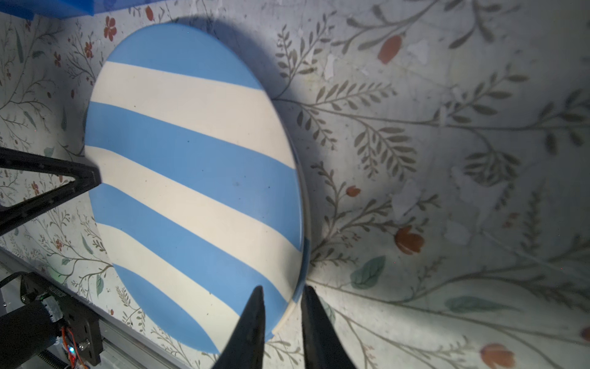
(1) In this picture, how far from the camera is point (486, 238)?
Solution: 3.3 inches.
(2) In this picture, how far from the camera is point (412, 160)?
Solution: 3.6 inches.
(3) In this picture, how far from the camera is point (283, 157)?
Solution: 3.8 inches.
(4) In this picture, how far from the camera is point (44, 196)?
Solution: 6.1 inches.
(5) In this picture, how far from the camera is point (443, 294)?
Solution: 3.7 inches.
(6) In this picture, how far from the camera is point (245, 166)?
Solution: 4.3 inches.
